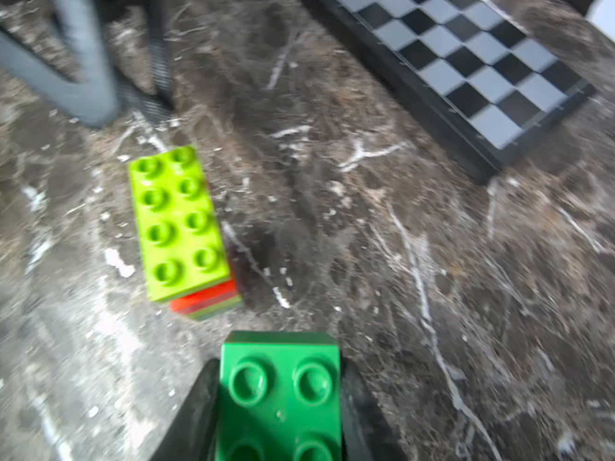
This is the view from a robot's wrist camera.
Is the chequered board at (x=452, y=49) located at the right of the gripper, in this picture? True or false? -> True
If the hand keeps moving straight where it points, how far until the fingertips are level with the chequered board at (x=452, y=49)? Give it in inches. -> About 10.9 inches
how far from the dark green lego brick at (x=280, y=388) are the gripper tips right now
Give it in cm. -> About 1.7 centimetres
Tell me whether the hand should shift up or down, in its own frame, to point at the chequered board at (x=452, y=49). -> Up
